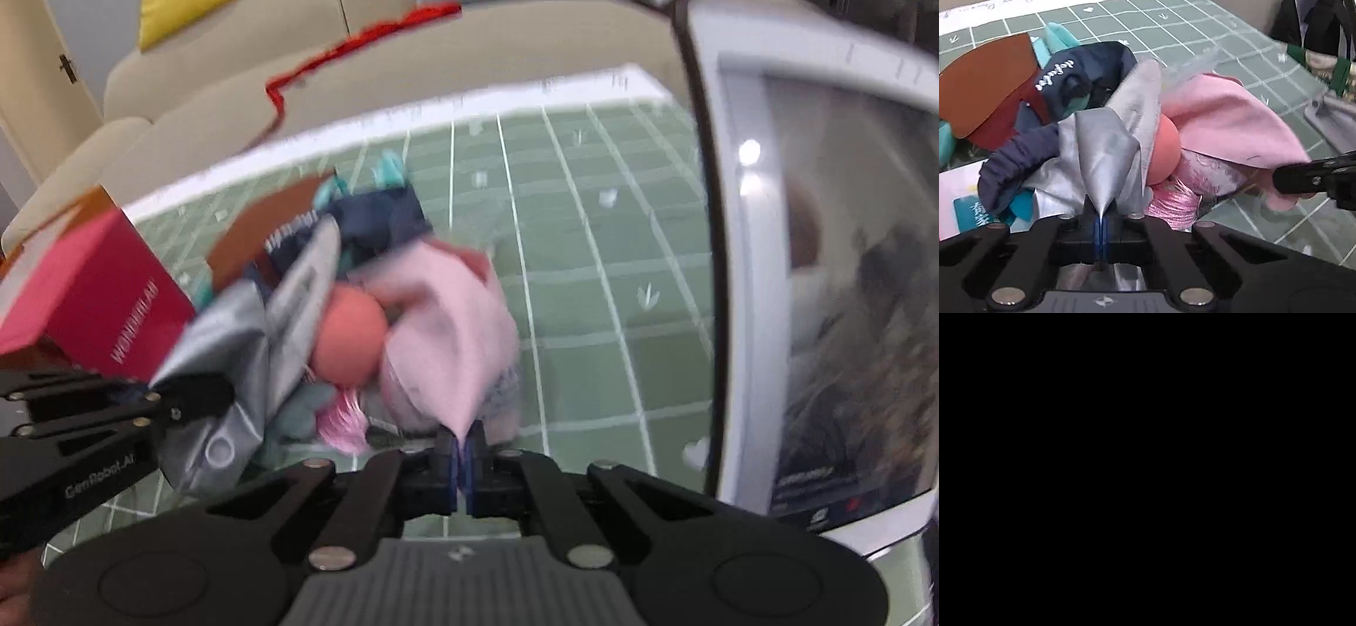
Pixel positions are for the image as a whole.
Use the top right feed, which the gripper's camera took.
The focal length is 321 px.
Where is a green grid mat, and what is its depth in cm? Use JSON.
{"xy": [1188, 28], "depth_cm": 40.1}
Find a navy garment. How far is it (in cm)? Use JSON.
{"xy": [1094, 79], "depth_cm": 24.9}
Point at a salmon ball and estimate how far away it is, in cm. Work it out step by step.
Location: (1165, 149)
Endpoints: (1160, 182), (1172, 122)
Size in the image = sqrt((1172 - 1160)^2 + (182 - 122)^2) = 61 px
Real size ≈ 4.0 cm
Depth = focal length * real size / size in the image = 321 * 4.0 / 61 = 21.0 cm
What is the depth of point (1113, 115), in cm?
15.8
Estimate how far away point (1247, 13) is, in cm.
74.4
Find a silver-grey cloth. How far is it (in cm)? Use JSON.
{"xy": [1106, 152], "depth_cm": 13.9}
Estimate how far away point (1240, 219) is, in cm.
20.6
